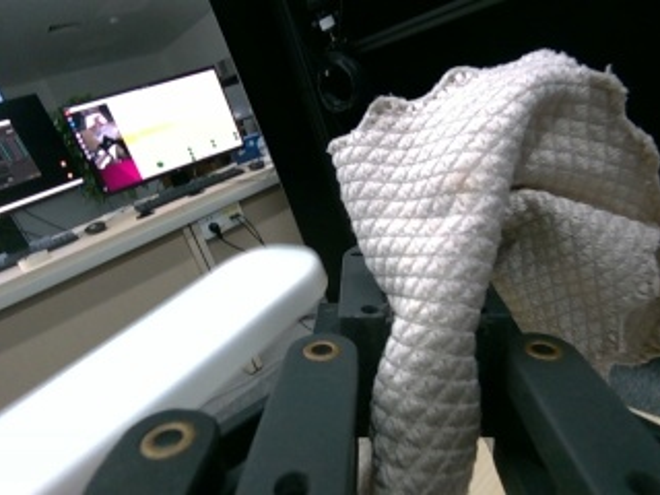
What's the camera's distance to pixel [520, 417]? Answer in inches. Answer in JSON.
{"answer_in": 2.5}
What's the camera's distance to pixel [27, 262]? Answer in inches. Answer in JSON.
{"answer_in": 57.3}
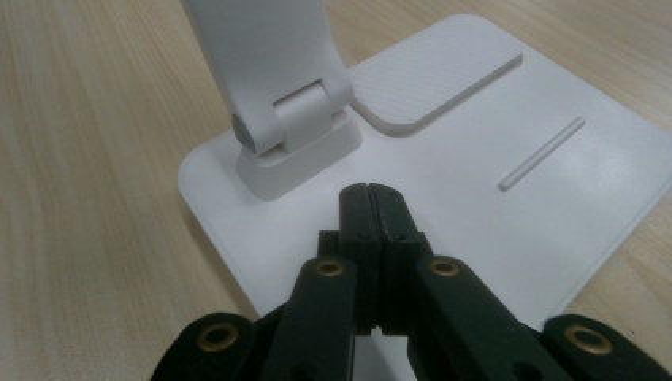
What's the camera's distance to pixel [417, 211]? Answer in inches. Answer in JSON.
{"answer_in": 4.7}
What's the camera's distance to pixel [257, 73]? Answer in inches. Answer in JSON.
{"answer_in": 3.8}
